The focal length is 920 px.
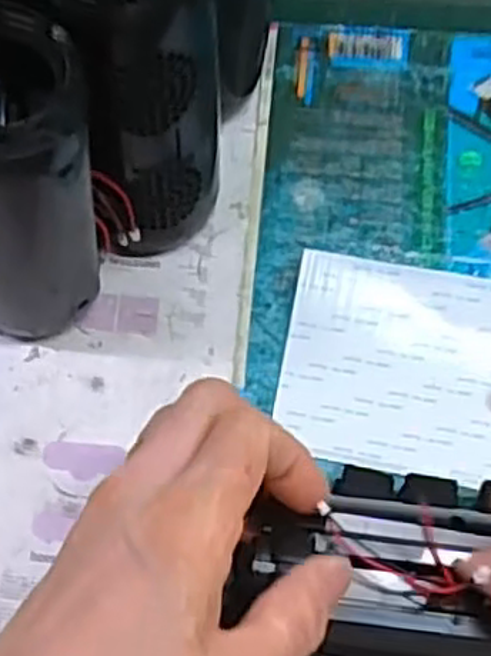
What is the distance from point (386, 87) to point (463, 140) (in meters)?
0.047

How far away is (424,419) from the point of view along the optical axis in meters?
0.403

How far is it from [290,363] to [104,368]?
0.272 ft

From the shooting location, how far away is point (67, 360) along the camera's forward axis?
412 millimetres

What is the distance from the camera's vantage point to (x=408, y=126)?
47.5cm

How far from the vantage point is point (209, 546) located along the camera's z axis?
10.39 inches

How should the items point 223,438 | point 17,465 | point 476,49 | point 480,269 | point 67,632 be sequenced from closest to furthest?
point 67,632 < point 223,438 < point 17,465 < point 480,269 < point 476,49

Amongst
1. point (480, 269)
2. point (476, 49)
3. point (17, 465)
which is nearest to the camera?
point (17, 465)

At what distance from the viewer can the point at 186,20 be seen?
1.107 feet

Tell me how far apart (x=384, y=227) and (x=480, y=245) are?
45 millimetres

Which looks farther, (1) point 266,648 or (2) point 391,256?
(2) point 391,256

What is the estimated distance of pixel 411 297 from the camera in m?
0.422

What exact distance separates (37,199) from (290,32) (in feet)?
0.687

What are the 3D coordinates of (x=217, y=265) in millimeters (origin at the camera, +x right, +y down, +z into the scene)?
(-13, -29, 435)

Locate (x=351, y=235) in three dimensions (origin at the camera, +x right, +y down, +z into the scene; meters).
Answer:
(0.050, -0.043, 0.446)

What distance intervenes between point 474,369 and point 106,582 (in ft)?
0.691

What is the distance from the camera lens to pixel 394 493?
37.4cm

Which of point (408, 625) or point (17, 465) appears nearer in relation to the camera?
point (408, 625)

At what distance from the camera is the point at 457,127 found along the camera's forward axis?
47.6 centimetres

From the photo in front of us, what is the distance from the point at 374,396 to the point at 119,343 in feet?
0.381

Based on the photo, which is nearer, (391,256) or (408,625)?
(408,625)

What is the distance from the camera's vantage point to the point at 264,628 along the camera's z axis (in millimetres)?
270

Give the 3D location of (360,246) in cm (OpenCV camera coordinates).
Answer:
(5.4, -3.8, 44.3)
